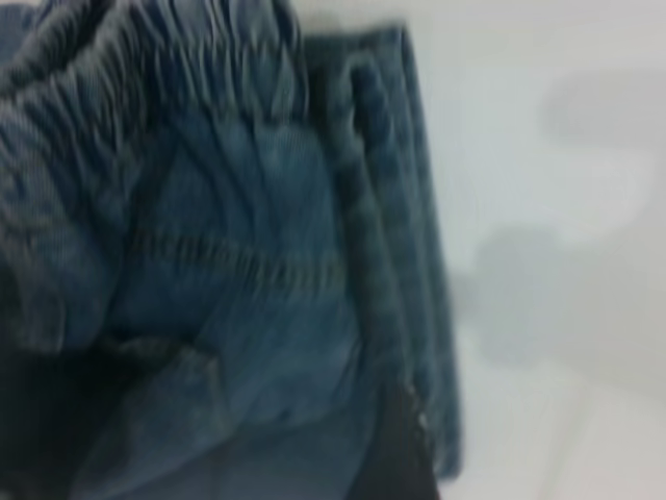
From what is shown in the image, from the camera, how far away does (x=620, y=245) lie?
0.257m

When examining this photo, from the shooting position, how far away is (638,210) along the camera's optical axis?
25.3 cm

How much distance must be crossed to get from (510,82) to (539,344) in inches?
4.34

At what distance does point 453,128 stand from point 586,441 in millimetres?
144

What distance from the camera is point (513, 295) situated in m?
0.273

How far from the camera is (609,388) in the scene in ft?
0.873

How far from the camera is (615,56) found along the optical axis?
0.250m

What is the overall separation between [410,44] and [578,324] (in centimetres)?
13.7

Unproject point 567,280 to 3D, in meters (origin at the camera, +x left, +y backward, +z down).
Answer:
(-0.100, -0.266, 0.010)

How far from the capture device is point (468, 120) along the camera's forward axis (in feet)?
0.873

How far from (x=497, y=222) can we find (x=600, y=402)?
87 mm

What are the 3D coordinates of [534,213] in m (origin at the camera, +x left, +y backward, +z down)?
(-0.086, -0.264, -0.018)

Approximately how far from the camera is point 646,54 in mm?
247

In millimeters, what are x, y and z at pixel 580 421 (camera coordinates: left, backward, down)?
(-107, -271, 70)

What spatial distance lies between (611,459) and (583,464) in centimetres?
1.1

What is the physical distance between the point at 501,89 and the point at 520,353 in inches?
4.41

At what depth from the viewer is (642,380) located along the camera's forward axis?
259mm

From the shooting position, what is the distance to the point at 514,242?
270mm
